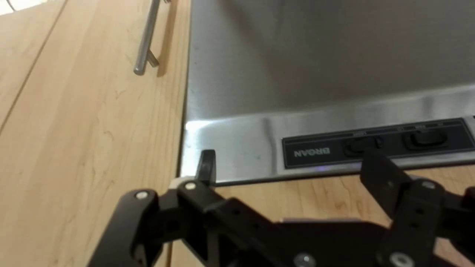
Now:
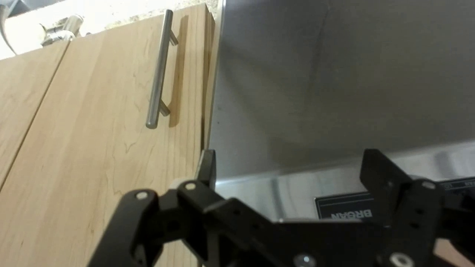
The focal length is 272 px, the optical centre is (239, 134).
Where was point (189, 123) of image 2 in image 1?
[175, 74]
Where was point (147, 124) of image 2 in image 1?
[135, 70]
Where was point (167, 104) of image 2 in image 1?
[157, 56]
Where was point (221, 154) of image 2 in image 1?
[199, 95]
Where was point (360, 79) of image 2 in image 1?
[324, 23]
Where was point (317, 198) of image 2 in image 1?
[283, 138]
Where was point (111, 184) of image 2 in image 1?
[102, 125]
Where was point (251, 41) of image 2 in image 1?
out of view
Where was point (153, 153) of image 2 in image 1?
[141, 99]
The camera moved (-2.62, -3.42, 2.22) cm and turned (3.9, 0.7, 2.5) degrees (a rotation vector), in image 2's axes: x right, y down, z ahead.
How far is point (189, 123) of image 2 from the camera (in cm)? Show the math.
Match in image 1: (175, 74)
Lens distortion: small
Without the rotation = (175, 74) rotated by (-3.9, -0.7, -2.5) degrees = (170, 96)
Shift in y = 96 - 123 = -27 px
Pixels from centre = 96 - 134 = -38 px
Depth = (focal length * move down - pixels from centre * move ahead) / shift = (272 * (-3.42) - (-38) * 2.22) / (-27) = (-930.24 - (-84.36)) / (-27) = -845.88 / (-27) = 31.3 cm
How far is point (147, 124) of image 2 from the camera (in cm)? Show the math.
Match in image 1: (135, 70)
Lens distortion: small
Without the rotation = (135, 70) rotated by (-3.9, -0.7, -2.5) degrees = (130, 94)
Shift in y = 94 - 124 = -30 px
Pixels from centre = 94 - 134 = -40 px
Depth = (focal length * move down - pixels from centre * move ahead) / shift = (272 * (-3.42) - (-40) * 2.22) / (-30) = (-930.24 - (-88.8)) / (-30) = -841.44 / (-30) = 28.0 cm
